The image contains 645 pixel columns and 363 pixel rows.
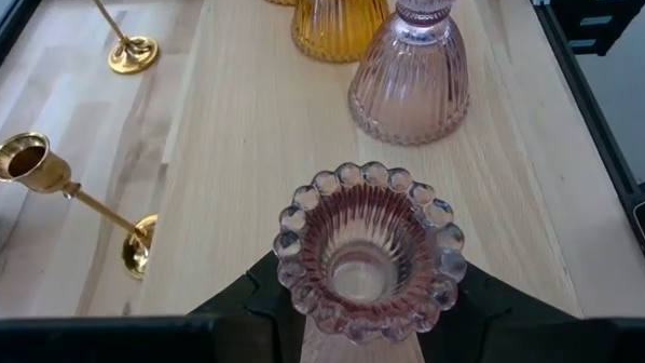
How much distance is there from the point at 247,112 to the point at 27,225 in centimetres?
31.0

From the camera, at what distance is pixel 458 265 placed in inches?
2.75

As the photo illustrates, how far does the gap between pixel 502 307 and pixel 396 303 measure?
0.019 metres

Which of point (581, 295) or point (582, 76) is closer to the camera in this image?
point (581, 295)

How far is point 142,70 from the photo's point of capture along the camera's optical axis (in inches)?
17.98

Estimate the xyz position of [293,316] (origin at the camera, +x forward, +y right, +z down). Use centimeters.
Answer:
(7.5, -0.6, 2.9)

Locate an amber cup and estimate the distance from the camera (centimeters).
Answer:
(338, 19), 21.2 centimeters

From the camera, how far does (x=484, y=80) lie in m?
0.211

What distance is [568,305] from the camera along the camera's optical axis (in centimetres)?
14.6

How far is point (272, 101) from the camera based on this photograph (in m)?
0.213

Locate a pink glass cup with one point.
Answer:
(368,250)

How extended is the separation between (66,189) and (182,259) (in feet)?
0.379

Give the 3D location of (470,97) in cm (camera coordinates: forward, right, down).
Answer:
(20.6, 8.8, -4.9)

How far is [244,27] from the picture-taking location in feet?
0.816

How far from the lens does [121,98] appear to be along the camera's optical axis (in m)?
0.435

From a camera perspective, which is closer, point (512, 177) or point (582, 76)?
point (512, 177)

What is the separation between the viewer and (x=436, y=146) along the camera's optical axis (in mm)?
191

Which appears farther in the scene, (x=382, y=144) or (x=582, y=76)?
(x=582, y=76)

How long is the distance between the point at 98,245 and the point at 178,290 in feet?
0.776
